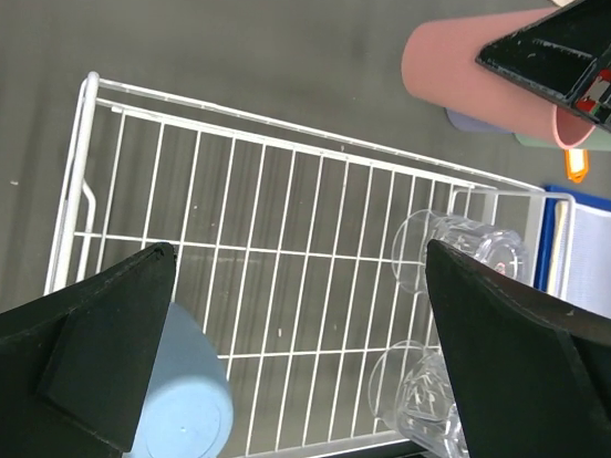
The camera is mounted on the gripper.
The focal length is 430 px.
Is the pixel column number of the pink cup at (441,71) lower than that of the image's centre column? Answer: No
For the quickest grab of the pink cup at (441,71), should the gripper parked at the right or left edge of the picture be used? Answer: Right
